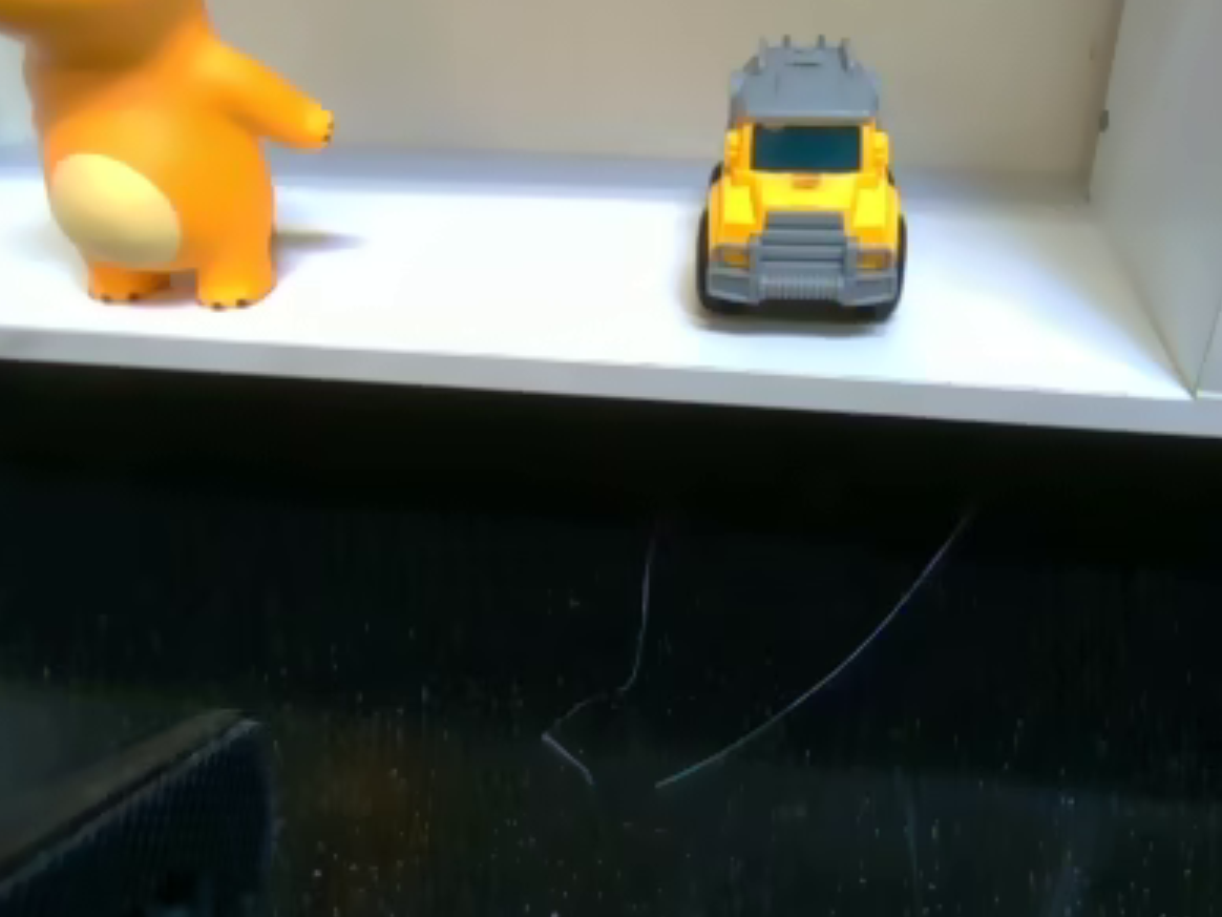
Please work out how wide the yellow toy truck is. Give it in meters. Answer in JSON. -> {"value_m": 0.052}
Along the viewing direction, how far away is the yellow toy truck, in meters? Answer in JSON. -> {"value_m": 0.290}
